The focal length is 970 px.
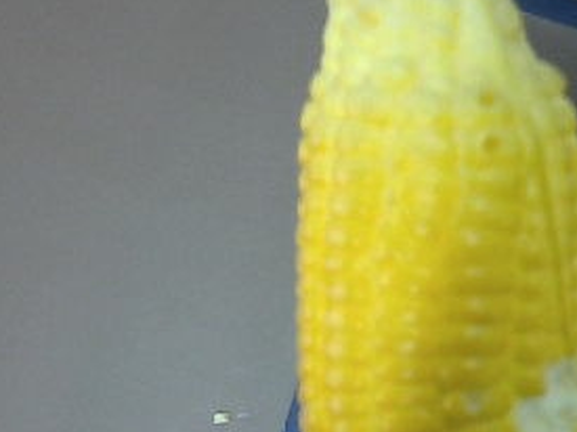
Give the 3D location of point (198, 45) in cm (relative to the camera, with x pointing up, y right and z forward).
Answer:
(6.2, -3.2, 37.1)

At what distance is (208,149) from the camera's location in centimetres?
37.2

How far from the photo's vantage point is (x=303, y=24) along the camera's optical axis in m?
0.36

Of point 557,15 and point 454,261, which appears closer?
point 454,261

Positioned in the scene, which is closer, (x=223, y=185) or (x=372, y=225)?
(x=372, y=225)

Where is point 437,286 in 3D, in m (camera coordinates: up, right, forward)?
(-0.008, 0.018, 0.114)

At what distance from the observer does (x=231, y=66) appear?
1.210 feet

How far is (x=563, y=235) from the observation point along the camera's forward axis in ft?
0.38

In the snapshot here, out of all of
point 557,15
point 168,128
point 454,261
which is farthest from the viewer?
point 168,128

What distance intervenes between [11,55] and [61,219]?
0.06 metres

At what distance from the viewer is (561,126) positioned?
0.12 meters

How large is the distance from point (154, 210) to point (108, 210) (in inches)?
0.70

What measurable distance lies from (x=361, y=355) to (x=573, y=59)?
0.856 feet

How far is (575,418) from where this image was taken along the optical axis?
116 millimetres

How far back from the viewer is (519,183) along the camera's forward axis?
0.12m

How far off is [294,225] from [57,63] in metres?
0.10

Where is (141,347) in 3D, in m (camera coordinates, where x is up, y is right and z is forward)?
(-0.051, -0.056, 0.379)

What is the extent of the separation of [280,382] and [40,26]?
0.16 m

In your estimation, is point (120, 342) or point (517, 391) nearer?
point (517, 391)

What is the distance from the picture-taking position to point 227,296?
14.67 inches

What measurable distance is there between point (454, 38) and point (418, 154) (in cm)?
1.5

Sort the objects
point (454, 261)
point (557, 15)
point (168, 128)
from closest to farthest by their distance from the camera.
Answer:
1. point (454, 261)
2. point (557, 15)
3. point (168, 128)

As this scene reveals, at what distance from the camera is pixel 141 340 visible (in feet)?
1.24
